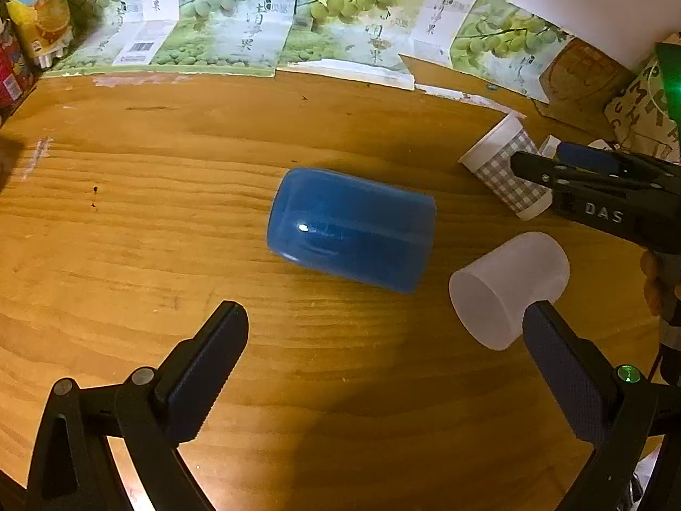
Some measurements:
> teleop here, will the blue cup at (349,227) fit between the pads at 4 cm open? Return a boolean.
False
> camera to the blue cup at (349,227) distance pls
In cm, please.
19.9 cm.
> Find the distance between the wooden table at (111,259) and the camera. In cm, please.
19.1 cm.
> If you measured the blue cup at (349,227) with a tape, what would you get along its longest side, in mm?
101 mm.
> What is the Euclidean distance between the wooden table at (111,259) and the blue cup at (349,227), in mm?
190 mm.
